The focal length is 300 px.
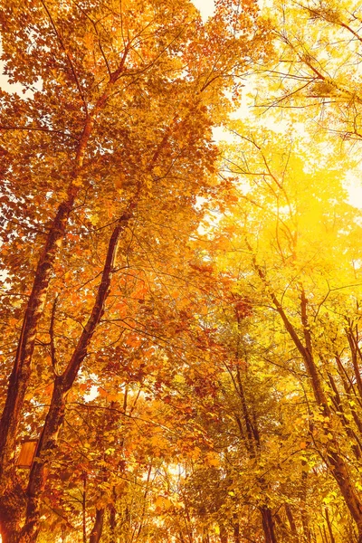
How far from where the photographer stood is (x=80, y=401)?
5602 mm

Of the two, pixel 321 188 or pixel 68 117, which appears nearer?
pixel 68 117

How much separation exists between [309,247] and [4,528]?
6.77m

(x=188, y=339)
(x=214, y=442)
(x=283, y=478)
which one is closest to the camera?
(x=188, y=339)

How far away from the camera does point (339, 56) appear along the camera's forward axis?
5641 mm

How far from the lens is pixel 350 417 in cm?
689

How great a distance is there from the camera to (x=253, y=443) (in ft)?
32.3

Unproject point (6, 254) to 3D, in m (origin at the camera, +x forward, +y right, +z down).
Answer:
(4.78, -2.81, -0.27)

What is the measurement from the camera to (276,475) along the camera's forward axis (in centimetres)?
636

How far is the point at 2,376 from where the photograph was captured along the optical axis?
15.8ft

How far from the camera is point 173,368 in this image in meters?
5.22

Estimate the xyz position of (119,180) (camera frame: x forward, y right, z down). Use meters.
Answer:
(4.73, -0.98, -1.45)

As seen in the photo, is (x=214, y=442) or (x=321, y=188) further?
(x=214, y=442)

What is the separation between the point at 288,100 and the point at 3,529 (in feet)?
27.2

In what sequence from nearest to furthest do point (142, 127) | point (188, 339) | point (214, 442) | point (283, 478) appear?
1. point (188, 339)
2. point (142, 127)
3. point (283, 478)
4. point (214, 442)

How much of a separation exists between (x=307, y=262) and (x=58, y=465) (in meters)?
5.63

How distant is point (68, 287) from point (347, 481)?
6.00 meters

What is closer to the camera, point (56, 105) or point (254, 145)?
point (56, 105)

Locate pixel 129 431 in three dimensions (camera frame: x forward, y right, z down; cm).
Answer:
(470, -81, 254)

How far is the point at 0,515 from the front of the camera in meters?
3.15

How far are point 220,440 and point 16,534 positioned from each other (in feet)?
28.7

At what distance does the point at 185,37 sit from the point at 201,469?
12938mm

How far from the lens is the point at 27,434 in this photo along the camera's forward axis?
4.80m
